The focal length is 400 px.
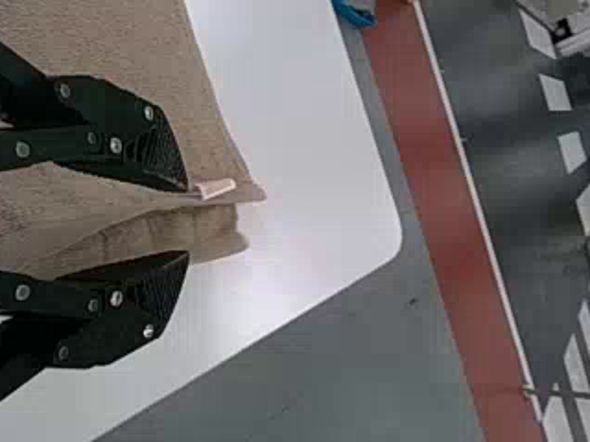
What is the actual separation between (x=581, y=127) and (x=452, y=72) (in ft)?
18.096

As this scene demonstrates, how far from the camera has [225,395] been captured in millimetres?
1253

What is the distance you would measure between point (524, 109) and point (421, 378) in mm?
3778

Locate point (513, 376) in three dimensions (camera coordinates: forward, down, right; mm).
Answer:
(2715, 1106, 1548)

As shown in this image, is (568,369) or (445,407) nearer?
(445,407)

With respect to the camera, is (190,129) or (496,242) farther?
(496,242)

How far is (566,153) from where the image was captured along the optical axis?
555.8 centimetres

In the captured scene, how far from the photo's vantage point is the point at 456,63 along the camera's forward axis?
3.195 m

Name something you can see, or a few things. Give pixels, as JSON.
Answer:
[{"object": "towel", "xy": [113, 218]}, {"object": "small white tag", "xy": [216, 188]}]

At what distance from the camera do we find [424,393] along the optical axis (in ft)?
6.558

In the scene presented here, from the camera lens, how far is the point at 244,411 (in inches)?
50.62

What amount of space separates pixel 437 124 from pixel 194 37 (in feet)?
8.903

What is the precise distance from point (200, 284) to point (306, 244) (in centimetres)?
10.9

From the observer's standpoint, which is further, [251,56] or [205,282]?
[251,56]

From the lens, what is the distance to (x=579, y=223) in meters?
5.146

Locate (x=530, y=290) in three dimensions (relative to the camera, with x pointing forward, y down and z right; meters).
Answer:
(3.303, 0.599, 2.032)

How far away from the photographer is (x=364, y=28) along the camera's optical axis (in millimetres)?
2263

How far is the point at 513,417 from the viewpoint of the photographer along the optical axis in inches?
101.58
